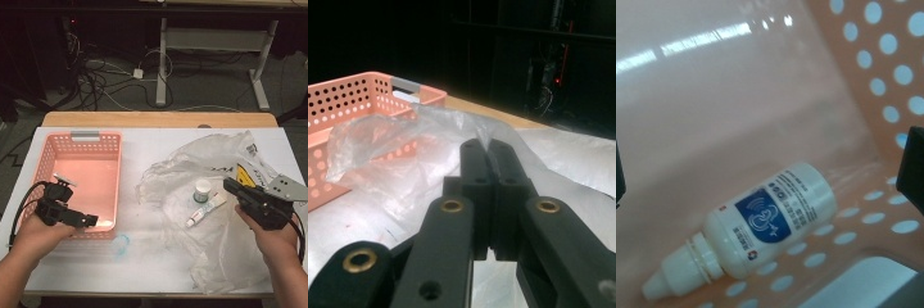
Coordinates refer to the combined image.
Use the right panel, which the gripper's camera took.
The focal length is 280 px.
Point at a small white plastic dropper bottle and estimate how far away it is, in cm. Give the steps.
Location: (751, 234)
Edges: (716, 208), (755, 268)
Size in the image = √((755 − 716)² + (268 − 208)²) = 72 px
Real size ≈ 2.8 cm
Depth = focal length × real size ÷ size in the image = 280 × 2.8 ÷ 72 = 10.9 cm
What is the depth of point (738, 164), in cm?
13.9
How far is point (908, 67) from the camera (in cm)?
11.8
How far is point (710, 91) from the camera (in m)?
0.138
